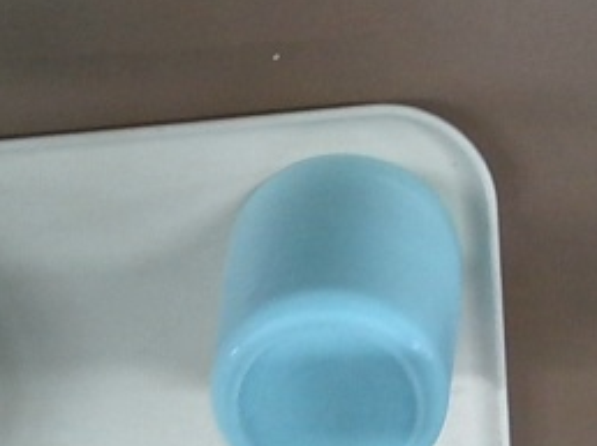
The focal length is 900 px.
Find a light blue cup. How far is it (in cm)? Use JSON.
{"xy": [332, 336], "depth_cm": 20.5}
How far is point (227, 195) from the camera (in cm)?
28.4
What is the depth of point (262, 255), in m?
0.229
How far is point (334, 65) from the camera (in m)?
0.273
